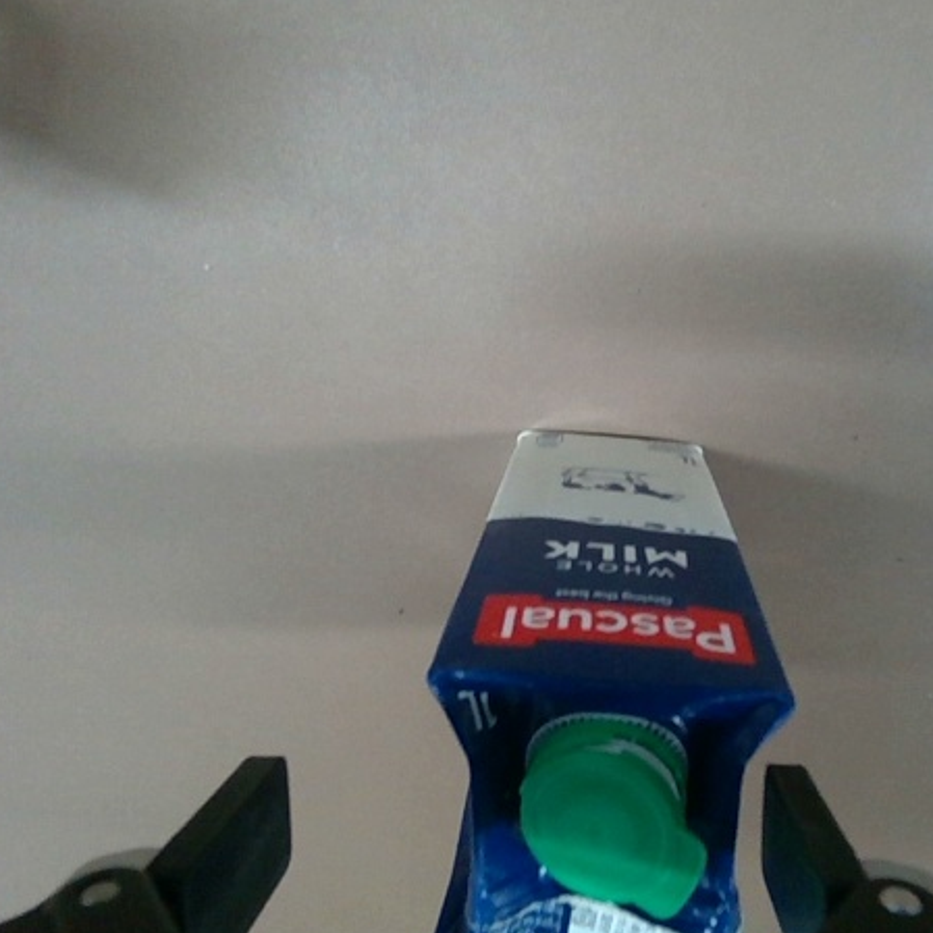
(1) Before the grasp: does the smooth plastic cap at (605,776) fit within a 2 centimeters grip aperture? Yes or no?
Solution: no
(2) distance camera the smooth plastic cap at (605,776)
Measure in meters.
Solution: 0.144
